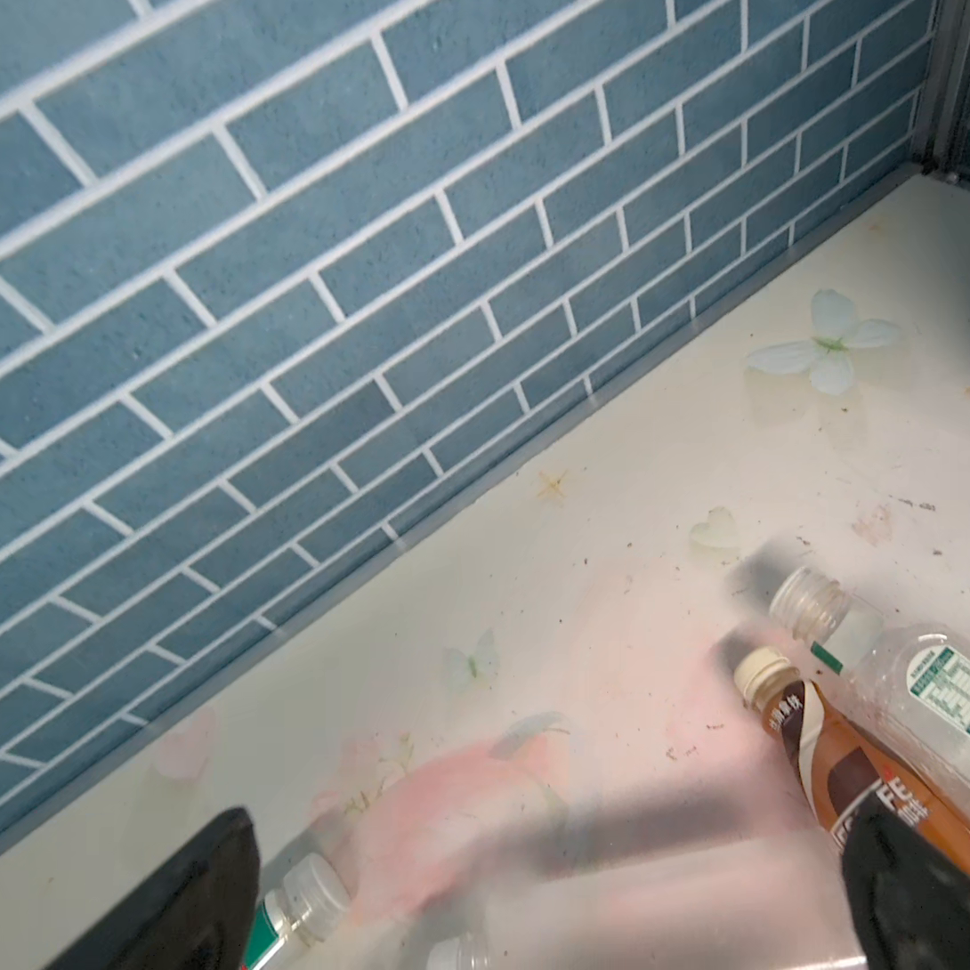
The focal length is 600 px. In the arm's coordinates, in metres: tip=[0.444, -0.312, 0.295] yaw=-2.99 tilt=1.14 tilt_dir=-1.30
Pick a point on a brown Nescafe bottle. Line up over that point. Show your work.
Brown Nescafe bottle: pixel (845, 771)
Spot straight below the gripper: (679, 939)
Offset right in the image ≈ 0.092 m
Offset up in the image ≈ 0.057 m
Image right, in the arm's axes = (cos(yaw), sin(yaw)) = (cos(-2.99), sin(-2.99)) = (-0.989, -0.151)
Image up, in the arm's axes = (-sin(yaw), cos(yaw)) = (0.151, -0.989)
Move = offset right × image right + offset up × image up = 0.092 × (-0.989, -0.151) + 0.057 × (0.151, -0.989) = (-0.082, -0.070) m
Target = tip + move = (0.444, -0.312) + (-0.082, -0.070) = (0.362, -0.382) m
Distance to move = √((-0.082)² + (-0.070)²) = 0.108 m
Lined up before moving (within 0.02 m)? 0.108 ≥ 0.02, so no
